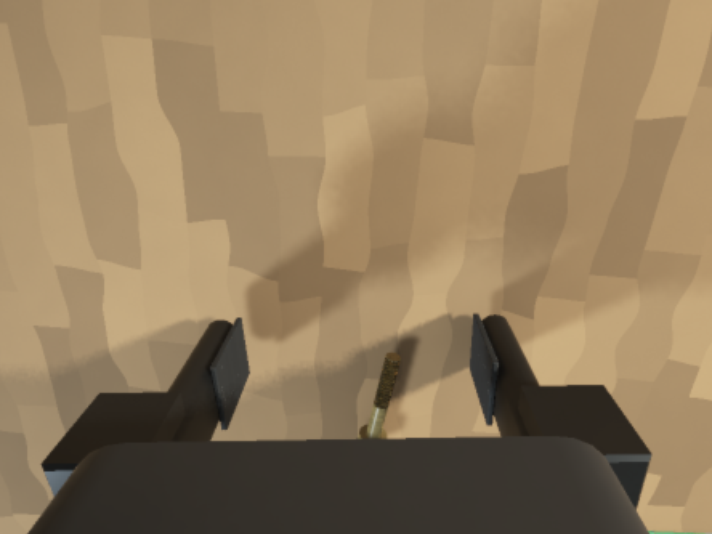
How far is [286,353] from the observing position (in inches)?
7.26

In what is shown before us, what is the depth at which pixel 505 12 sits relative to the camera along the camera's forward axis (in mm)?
134

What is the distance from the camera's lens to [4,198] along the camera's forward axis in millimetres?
169

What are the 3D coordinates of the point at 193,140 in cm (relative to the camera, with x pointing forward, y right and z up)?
(15.6, -5.2, 4.0)

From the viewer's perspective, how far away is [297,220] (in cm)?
16.3

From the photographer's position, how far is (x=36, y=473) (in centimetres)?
22.0

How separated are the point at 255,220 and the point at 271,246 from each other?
0.034 feet

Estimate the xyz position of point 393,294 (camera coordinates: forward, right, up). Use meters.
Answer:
(0.171, 0.014, -0.010)

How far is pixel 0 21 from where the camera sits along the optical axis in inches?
5.81

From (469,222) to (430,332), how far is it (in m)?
0.044

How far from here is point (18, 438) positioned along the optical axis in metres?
0.212

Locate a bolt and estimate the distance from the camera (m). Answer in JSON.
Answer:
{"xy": [382, 400], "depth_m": 0.179}

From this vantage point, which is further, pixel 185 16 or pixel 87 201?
pixel 87 201

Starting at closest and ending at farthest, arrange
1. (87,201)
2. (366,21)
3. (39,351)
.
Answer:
1. (366,21)
2. (87,201)
3. (39,351)

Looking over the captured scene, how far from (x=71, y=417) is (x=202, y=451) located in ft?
0.508

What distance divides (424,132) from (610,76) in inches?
2.19

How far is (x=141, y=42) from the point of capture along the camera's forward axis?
0.480 feet

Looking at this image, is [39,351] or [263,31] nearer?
[263,31]
